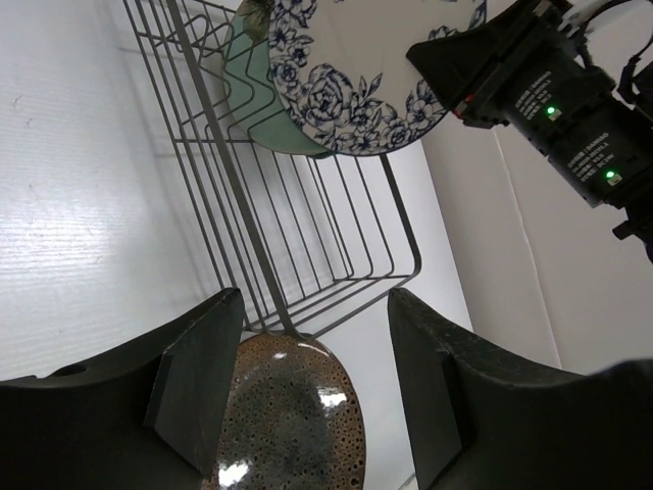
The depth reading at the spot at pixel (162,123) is 394 millimeters.
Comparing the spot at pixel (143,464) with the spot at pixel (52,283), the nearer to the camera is the spot at pixel (143,464).
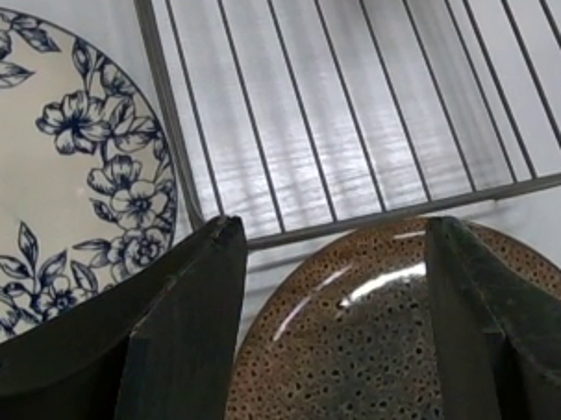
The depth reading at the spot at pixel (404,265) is 403 millimeters.
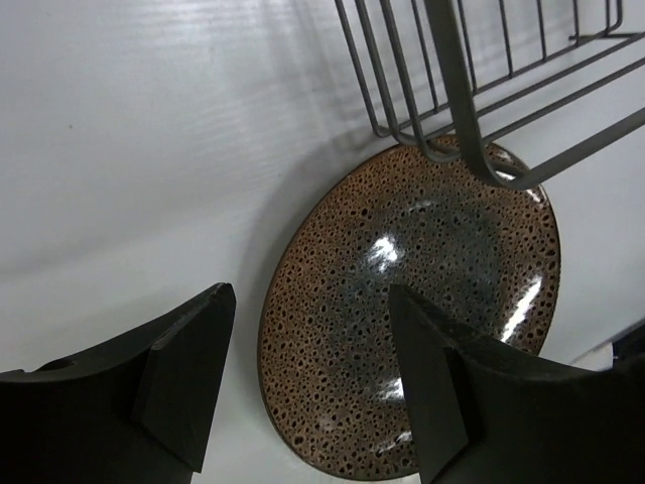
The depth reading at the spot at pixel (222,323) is 131 millimeters.
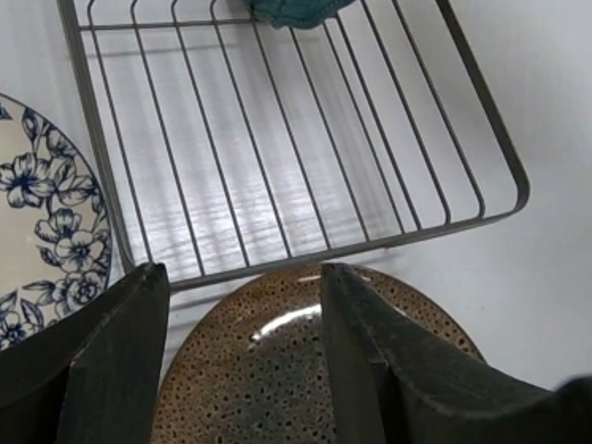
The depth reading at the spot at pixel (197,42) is 467 millimeters.
